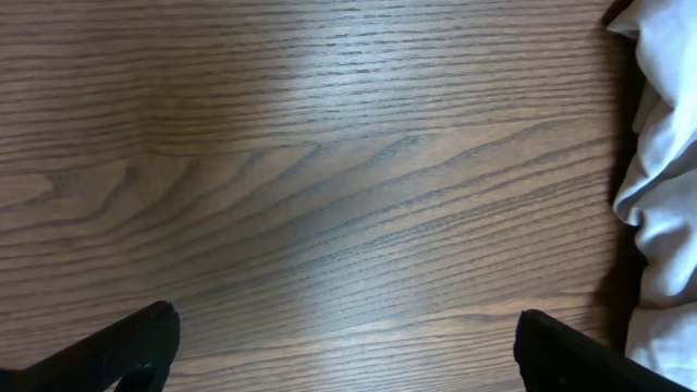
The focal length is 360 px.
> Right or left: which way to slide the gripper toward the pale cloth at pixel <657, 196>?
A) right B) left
A
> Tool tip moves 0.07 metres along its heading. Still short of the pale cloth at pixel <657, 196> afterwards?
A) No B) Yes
B
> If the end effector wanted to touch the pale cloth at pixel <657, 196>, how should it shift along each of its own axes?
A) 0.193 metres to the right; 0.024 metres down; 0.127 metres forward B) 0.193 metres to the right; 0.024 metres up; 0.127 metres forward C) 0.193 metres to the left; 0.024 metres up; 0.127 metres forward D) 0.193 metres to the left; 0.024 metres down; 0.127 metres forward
A
